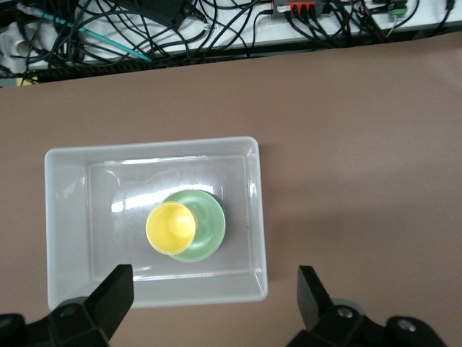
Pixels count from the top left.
Could you tell me how far to the left or right the mint-green bowl located at 209,220 is from the fingers? Don't use digits. Left: one inch
What is the lateral distance, with direction, from the gripper tips to the yellow cup located at 171,228? Don't use digits. Left: three inches
How far does the camera sit from the yellow cup located at 171,228? Don't use digits. Seventeen inches
The mint-green bowl located at 209,220 — how far ahead of the fingertips along the approach axis? Don't use digits. Twelve inches
